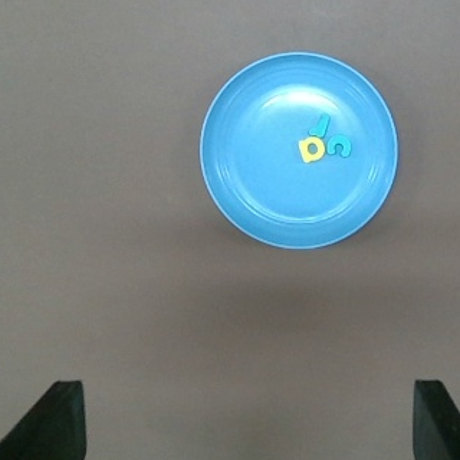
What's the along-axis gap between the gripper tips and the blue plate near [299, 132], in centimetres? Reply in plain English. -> Along the tool axis, the blue plate near [299, 132] sits beyond the tool tip by 41.4 cm.
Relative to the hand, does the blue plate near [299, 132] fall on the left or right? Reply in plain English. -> Aligning the TCP with the blue plate near [299, 132] requires a shift to the right.
